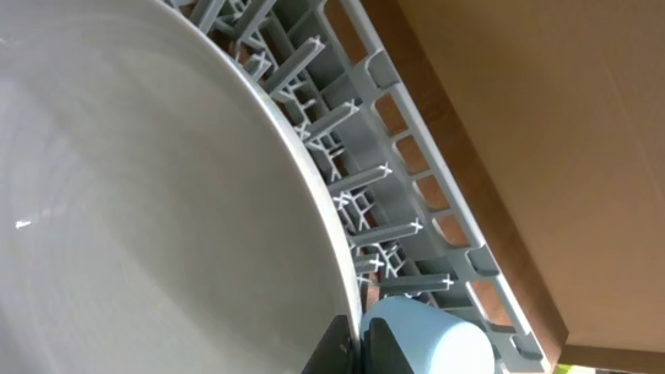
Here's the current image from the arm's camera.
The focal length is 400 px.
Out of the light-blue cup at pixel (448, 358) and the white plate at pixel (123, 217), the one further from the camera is the light-blue cup.
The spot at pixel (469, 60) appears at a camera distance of 47.6 cm.
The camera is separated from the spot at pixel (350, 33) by 35.5 cm.
